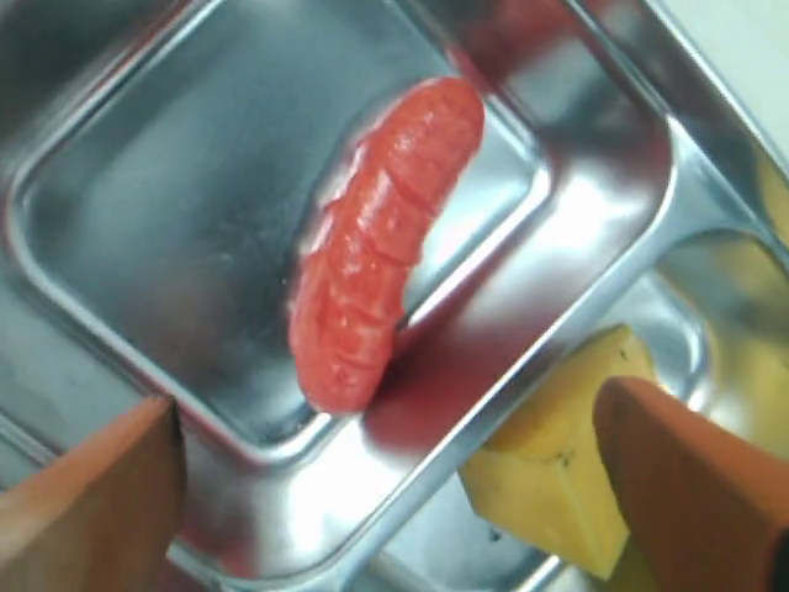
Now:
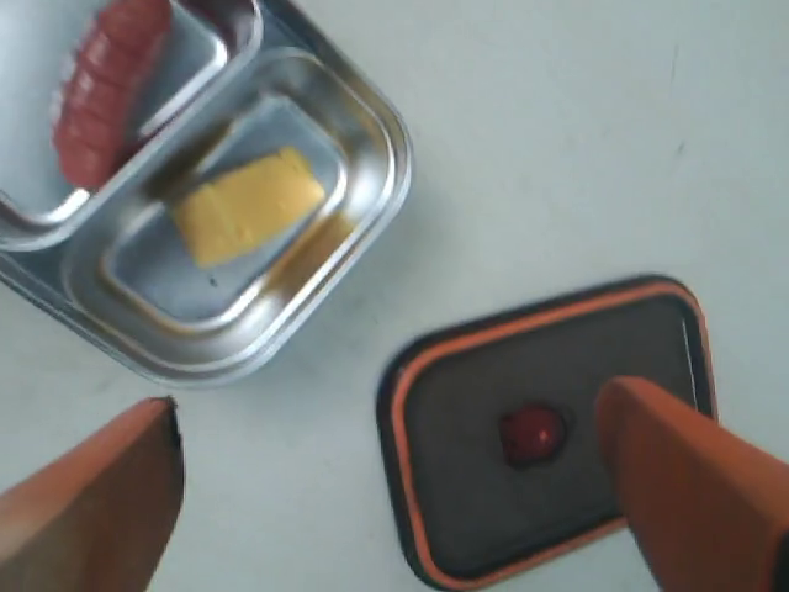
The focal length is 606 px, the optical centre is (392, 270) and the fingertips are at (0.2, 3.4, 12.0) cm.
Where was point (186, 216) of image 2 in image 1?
[480, 465]
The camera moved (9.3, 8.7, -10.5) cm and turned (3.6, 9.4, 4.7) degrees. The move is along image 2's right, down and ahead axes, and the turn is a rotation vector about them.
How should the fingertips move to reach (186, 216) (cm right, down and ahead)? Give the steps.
Match in image 1: (480, 465)
Lens distortion: small
Corrected for the turn = (480, 465) rotated by (-3.6, -9.4, -4.7) degrees = (398, 501)
Shift in y = 501 - 216 = 285 px
Pixels from centre = 501 - 270 = 231 px
Depth = (focal length * move down - pixels from centre * move ahead) / shift = (606 * 8.7 - 231 * (-10.5)) / 285 = (5272.2 - (-2425.5)) / 285 = 7697.7 / 285 = 27.0 cm
Right of the camera = (x - centre x) * depth / focal length = (186 - 392) * 27.0 / 606 = -9.2 cm
Down from the camera = (y - centre y) * depth / focal length = (216 - 270) * 27.0 / 606 = -2.4 cm
Offset = (right, down, depth) - fingertips = (-9.2, -2.4, 27.0) - (0.2, 3.4, 12.0) = (-9.4, -5.8, 15.0) cm
Would the fingertips close on that exact spot? no
